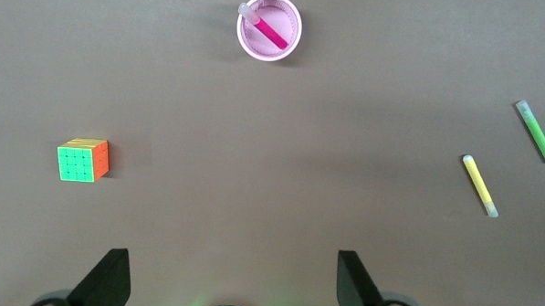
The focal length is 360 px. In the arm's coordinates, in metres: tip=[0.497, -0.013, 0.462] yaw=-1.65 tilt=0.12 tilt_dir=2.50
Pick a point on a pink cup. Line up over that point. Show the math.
Pink cup: pixel (291, 41)
Where the gripper would land: (266, 125)
Error right in the picture ~ 0.042 m
Error up in the picture ~ 0.134 m
Picture right, in the arm's axes = (cos(yaw), sin(yaw)) = (cos(-1.65), sin(-1.65)) = (-0.079, -0.997)
Picture up, in the arm's axes = (-sin(yaw), cos(yaw)) = (0.997, -0.079)
Move = error right * picture right + error up * picture up = 0.042 * (-0.079, -0.997) + 0.134 * (0.997, -0.079) = (0.130, -0.052) m
Target = tip + move = (0.497, -0.013) + (0.130, -0.052) = (0.627, -0.065) m
Distance to move = sqrt(0.130**2 + (-0.052)**2) = 0.140 m
Lined up before the move (within 0.02 m)? 0.140 >= 0.02, so no
